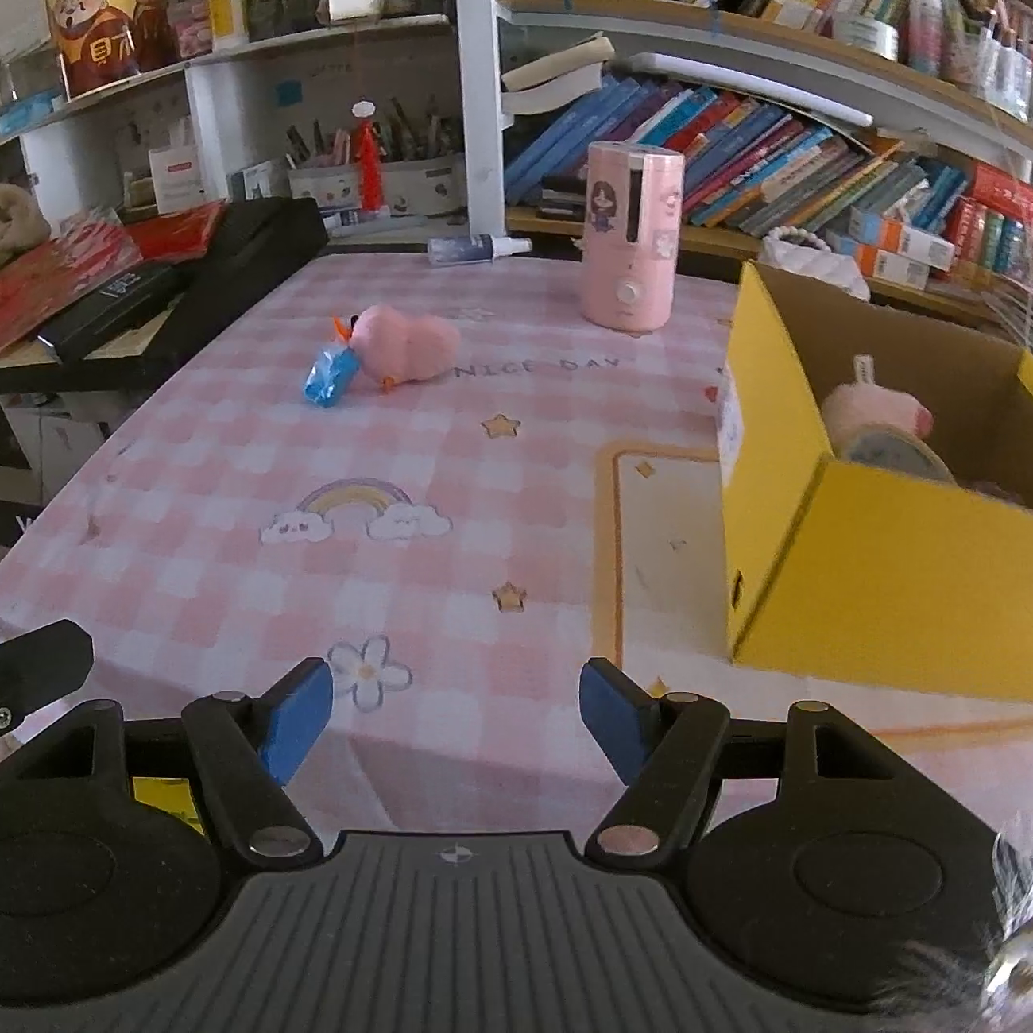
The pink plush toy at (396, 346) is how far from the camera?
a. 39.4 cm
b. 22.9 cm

a. 39.4 cm

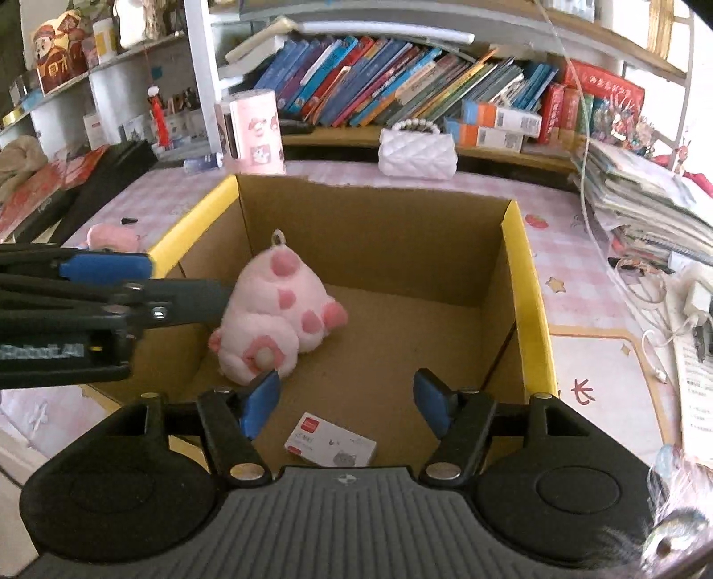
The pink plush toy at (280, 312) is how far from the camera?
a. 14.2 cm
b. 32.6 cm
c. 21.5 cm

c. 21.5 cm

